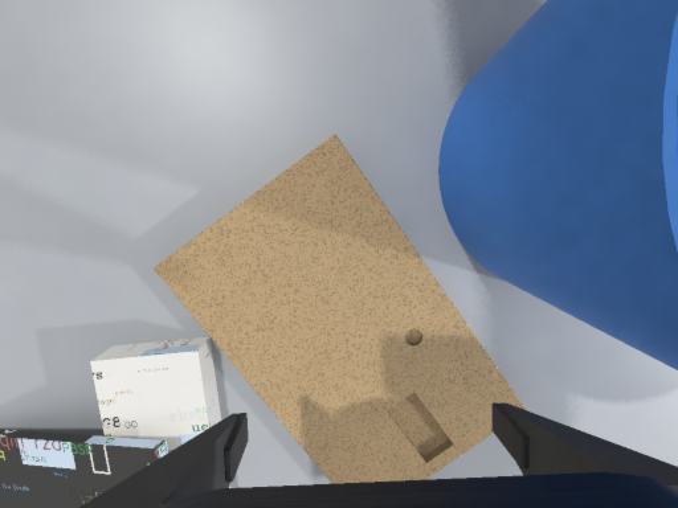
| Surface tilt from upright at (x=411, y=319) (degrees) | 90° |
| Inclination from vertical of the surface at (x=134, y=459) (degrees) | 75° |
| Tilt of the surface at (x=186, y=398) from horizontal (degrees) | 0° |
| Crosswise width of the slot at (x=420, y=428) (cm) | 2 cm |
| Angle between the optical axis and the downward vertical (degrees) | 8° |
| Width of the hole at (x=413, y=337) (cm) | 1 cm |
